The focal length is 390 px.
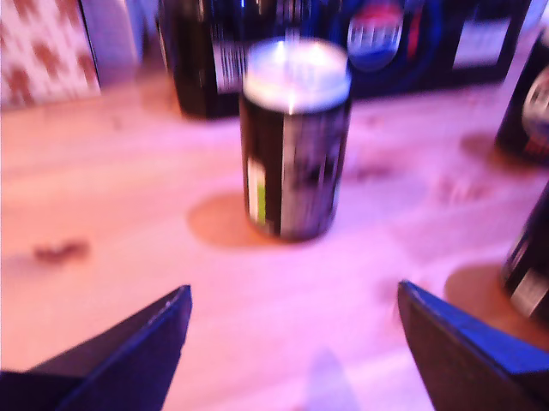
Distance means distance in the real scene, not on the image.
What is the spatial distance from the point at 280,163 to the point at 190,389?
0.126 metres

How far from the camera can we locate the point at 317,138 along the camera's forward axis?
0.210 meters

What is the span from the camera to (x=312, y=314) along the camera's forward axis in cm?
22.3

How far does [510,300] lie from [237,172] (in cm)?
21.6

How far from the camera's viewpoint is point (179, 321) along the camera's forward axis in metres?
0.120

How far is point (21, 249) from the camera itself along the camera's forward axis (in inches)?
10.15

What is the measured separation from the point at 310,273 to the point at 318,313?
3.0cm

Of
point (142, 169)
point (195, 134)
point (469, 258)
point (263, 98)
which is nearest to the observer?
point (263, 98)

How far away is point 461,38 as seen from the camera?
415 mm

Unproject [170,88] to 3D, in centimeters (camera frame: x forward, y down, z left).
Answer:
(45.4, -14.2, 12.8)

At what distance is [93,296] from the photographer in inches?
9.06

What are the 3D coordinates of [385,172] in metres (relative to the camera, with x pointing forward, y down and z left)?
(0.332, -0.032, -0.090)

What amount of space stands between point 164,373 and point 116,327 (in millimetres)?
21

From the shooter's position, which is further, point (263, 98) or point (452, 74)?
point (452, 74)

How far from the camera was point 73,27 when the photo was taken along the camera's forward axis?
38.8 cm

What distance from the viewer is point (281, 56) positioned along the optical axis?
215mm

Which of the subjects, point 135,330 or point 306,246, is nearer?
point 135,330

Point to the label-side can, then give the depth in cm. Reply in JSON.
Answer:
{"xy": [294, 142], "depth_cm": 21.0}
